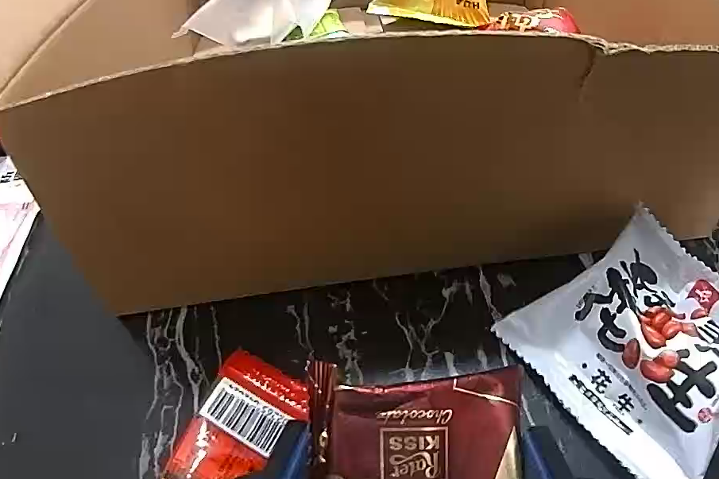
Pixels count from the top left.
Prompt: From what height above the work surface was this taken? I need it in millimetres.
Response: 126 mm

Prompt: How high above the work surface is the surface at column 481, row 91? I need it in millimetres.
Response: 72 mm

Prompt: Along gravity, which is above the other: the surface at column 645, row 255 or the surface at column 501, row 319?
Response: the surface at column 645, row 255

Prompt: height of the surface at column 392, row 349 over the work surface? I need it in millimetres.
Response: 0 mm

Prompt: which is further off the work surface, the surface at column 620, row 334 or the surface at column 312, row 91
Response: the surface at column 312, row 91

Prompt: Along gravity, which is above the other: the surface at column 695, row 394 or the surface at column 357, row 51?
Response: the surface at column 357, row 51

